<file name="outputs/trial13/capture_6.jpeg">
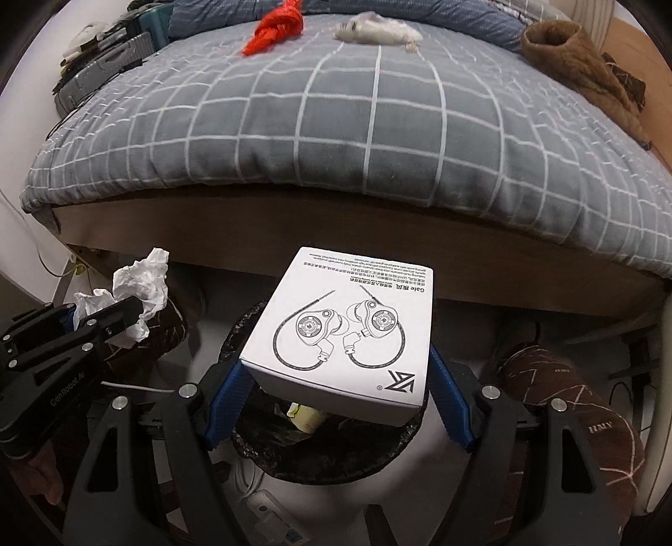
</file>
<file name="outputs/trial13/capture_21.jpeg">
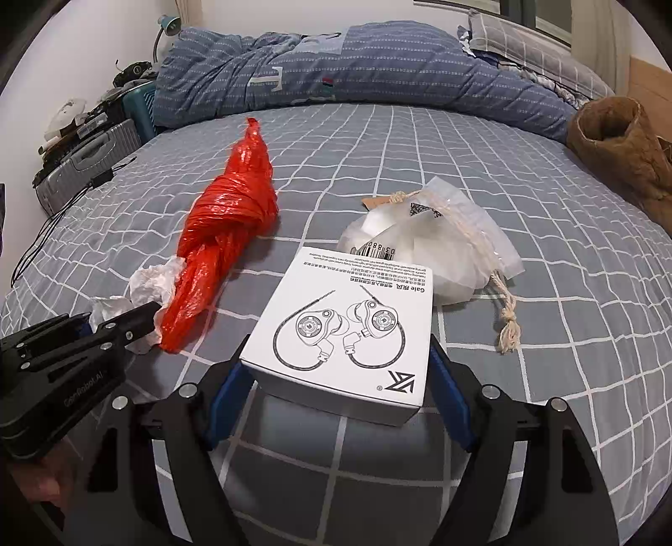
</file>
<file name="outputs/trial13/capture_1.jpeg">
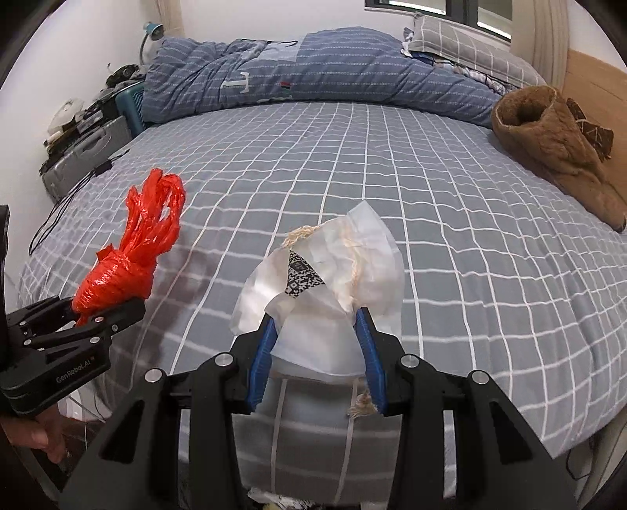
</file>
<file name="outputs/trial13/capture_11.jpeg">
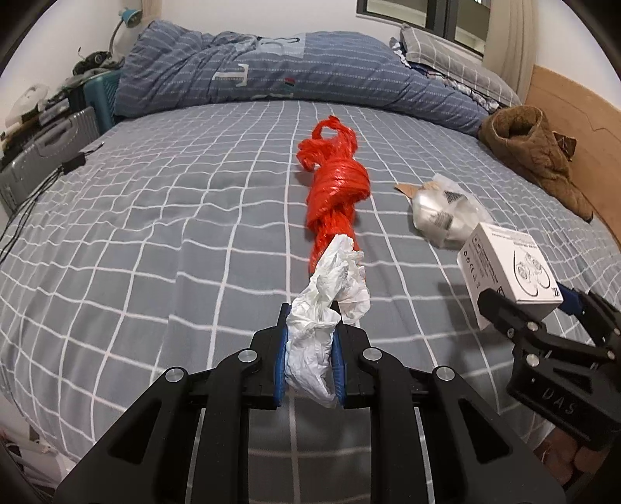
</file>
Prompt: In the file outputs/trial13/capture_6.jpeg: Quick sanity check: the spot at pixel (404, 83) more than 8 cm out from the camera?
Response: Yes.

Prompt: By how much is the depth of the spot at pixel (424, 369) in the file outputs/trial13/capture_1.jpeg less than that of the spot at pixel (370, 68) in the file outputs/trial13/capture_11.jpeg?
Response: 53.7 cm.

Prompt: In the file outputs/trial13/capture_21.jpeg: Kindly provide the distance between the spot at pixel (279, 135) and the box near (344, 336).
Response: 47.1 cm.

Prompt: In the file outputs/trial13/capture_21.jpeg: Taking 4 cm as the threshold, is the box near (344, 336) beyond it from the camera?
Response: Yes.

